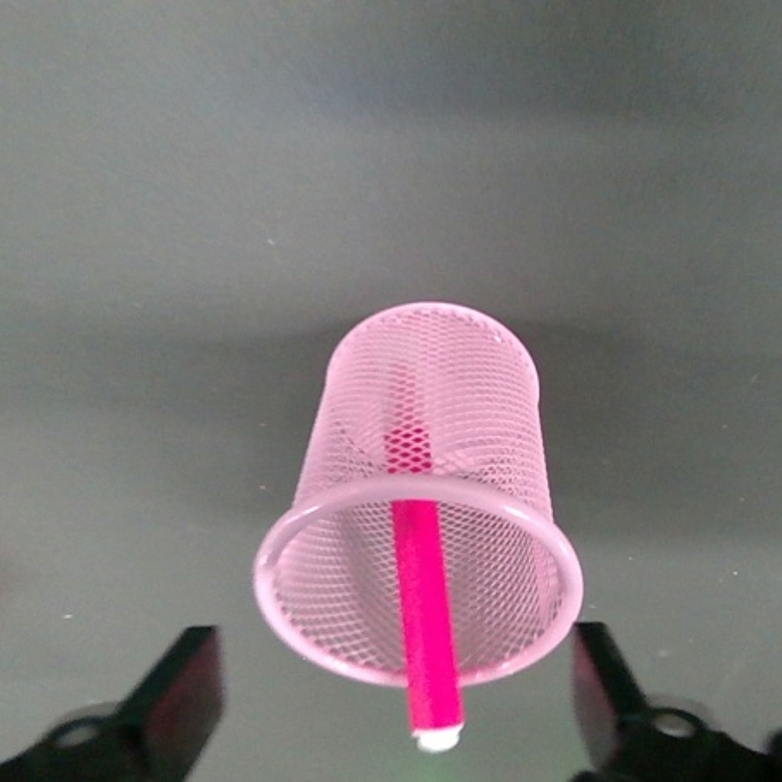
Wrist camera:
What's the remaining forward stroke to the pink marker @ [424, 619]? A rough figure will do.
30 mm
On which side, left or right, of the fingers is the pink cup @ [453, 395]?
right
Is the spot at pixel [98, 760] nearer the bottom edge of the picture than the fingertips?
yes
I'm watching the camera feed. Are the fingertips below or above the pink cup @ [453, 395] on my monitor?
below
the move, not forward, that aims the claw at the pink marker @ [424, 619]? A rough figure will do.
5 mm to the right, 2 mm up
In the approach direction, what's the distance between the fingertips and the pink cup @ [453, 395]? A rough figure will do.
36 mm
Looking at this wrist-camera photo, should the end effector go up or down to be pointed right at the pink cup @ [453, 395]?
up
